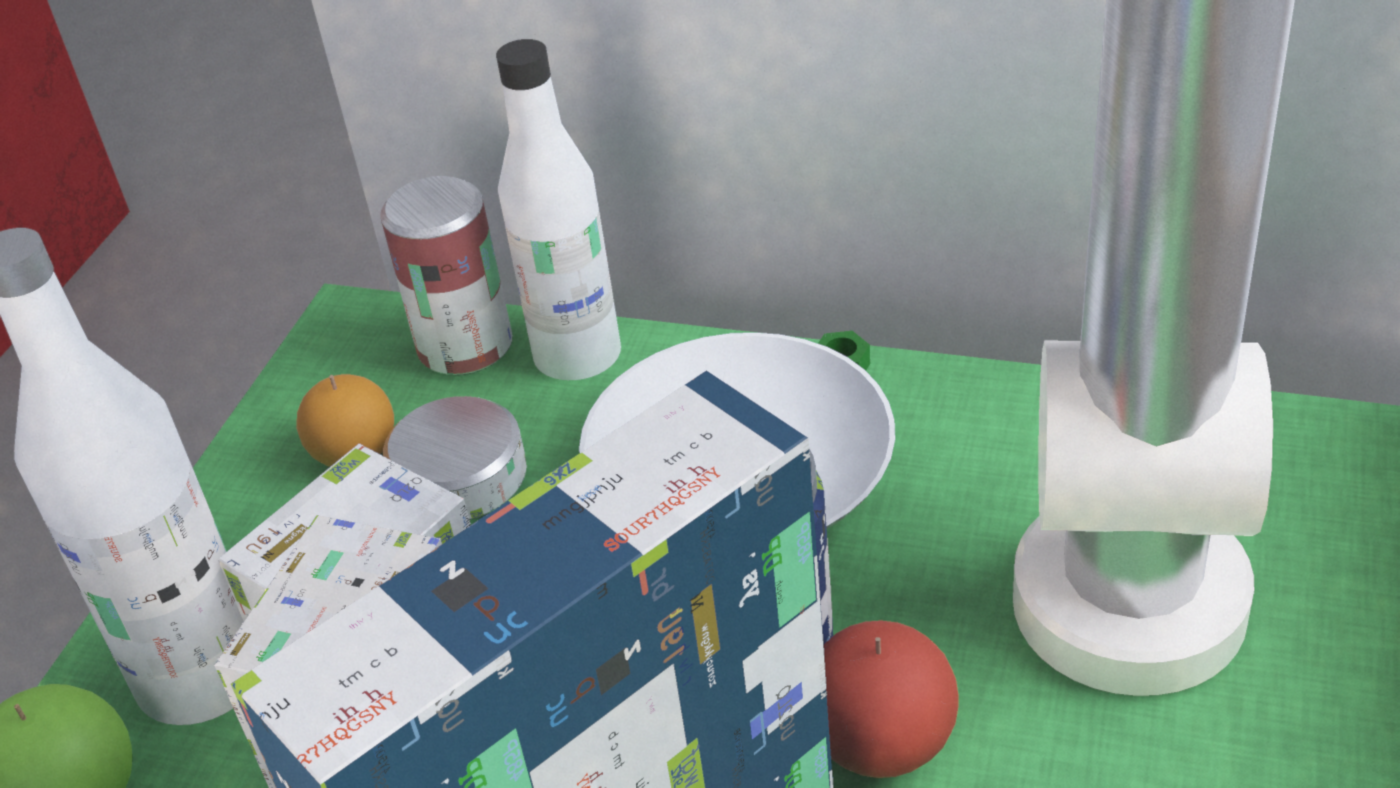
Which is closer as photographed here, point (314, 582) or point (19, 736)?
point (314, 582)

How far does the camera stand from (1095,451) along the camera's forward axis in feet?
2.623

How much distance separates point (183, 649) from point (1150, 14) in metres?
0.582

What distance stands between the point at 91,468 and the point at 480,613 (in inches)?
12.74

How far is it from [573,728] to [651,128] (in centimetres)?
64.8

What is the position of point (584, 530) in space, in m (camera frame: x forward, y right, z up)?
(0.592, -0.041, -0.048)

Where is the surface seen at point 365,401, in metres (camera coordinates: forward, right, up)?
(1.043, -0.208, -0.005)

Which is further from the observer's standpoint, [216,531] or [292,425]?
[292,425]

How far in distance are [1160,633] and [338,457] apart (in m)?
0.502

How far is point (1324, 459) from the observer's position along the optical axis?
3.275 feet

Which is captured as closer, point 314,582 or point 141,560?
point 314,582

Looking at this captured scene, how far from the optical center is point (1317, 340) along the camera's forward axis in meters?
1.133

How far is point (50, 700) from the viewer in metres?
0.855

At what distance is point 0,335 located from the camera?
2435 millimetres

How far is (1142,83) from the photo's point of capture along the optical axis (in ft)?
2.219

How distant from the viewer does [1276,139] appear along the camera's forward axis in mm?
1042

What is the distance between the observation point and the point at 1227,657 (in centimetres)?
88.2

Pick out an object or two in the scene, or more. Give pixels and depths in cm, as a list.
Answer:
- can (447, 274): 107.0 cm
